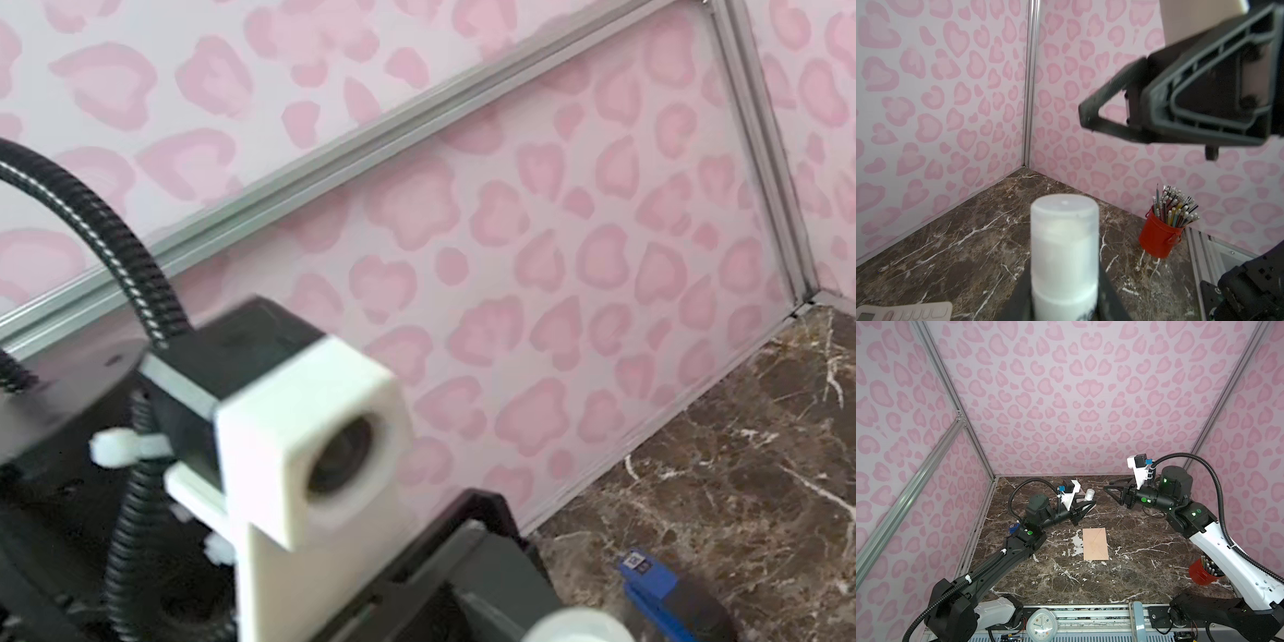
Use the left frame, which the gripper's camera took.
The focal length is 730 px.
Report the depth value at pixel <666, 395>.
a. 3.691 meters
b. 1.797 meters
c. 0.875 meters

c. 0.875 meters

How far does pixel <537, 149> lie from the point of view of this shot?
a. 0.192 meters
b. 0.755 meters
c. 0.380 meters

b. 0.755 meters

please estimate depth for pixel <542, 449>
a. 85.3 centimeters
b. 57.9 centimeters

a. 85.3 centimeters

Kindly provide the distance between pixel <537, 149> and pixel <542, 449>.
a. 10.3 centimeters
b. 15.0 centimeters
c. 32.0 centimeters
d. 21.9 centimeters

c. 32.0 centimeters

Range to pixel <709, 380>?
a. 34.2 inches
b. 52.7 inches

a. 34.2 inches

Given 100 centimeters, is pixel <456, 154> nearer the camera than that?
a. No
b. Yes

b. Yes

